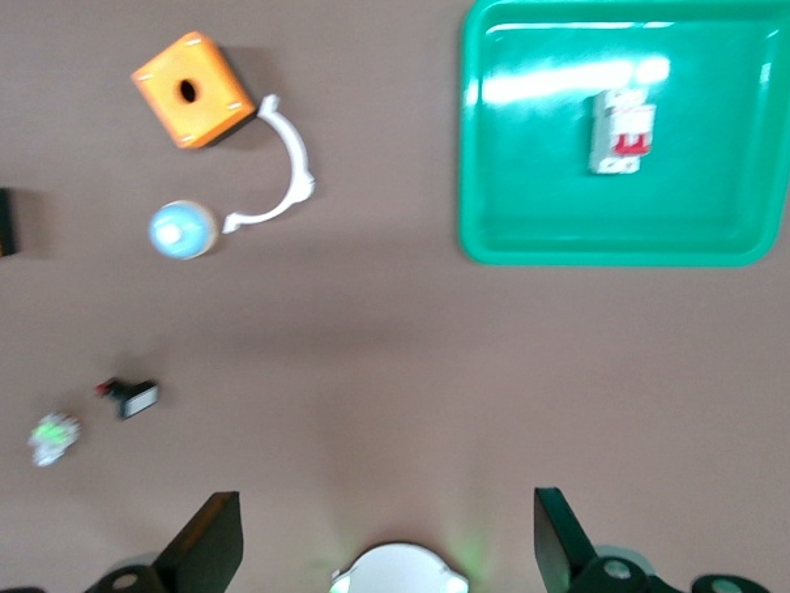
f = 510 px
Input: How far is it, along the gripper's heading, from the fingertips to the white-grey circuit breaker? No need to be exact.
Output: 13in
Input: In the image from the wrist camera, what shift lines the gripper up on the green tray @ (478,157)? No need to be exact.
Output: 3in to the right; 7in up
Input: How far past the fingertips, in the pointing direction, is the green tray? No need to be exact.
Output: 15in
Input: Say the move that gets the fingers lined up with the white-grey circuit breaker. No need to be exact.
Output: 8in to the right; 8in up
